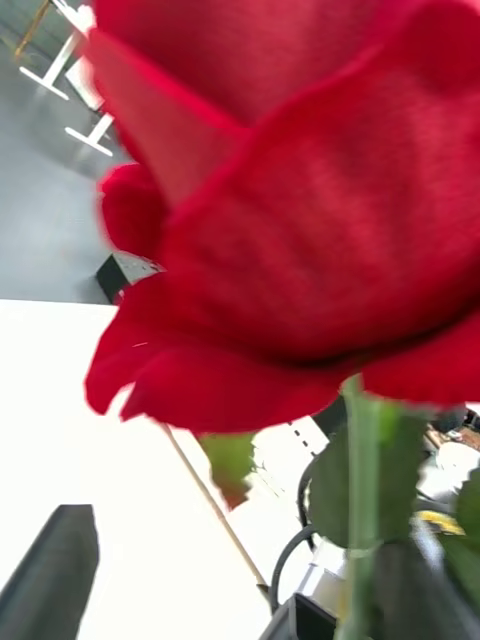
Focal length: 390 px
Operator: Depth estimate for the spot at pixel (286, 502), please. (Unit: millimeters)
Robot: 713 mm
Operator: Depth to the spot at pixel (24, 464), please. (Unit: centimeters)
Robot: 41.4 cm
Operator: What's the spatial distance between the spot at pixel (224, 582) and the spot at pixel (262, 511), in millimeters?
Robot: 164 mm
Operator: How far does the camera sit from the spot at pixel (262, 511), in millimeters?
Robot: 643 mm
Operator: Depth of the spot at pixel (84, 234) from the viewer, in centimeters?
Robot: 295.3 cm
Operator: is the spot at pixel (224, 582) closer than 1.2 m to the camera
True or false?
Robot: true
